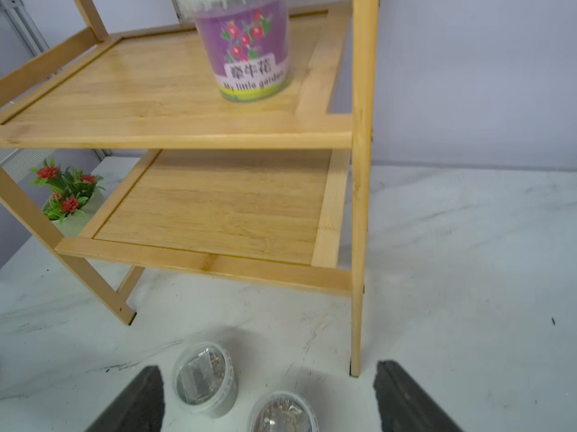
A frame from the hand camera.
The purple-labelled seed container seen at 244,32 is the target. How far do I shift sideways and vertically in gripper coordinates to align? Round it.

left 2 centimeters, up 9 centimeters

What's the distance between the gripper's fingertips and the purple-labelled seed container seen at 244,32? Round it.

17 centimeters

